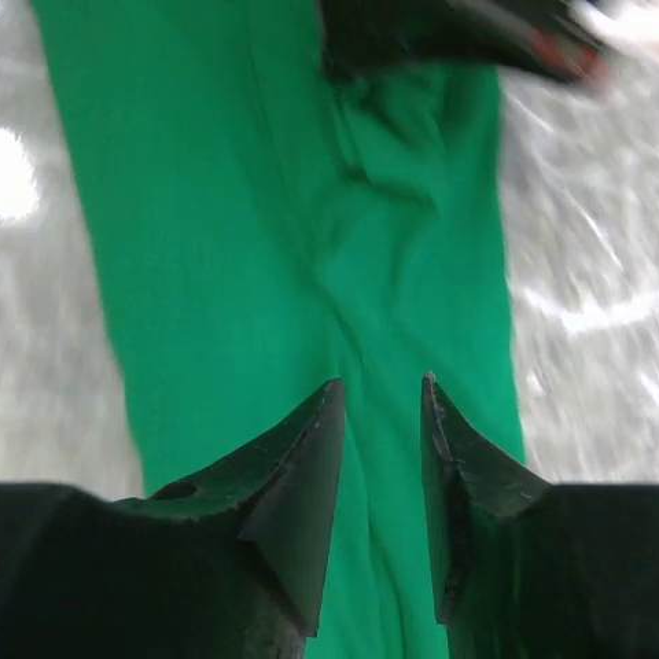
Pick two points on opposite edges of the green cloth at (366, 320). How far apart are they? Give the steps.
Actual size: about 19.4 cm
Opposite edges: (110, 337), (507, 311)
Apparent size = sqrt((507 - 110)^2 + (337 - 311)^2) = 398 px
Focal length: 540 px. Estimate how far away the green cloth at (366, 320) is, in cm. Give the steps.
Distance from the camera = focal length * actual size / apparent size = 540 * 19.4 / 398 = 26.3 cm
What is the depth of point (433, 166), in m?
0.259
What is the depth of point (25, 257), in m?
0.220
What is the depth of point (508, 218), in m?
0.291
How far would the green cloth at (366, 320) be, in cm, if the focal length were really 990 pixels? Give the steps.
Distance from the camera = focal length * actual size / apparent size = 990 * 19.4 / 398 = 48.3 cm
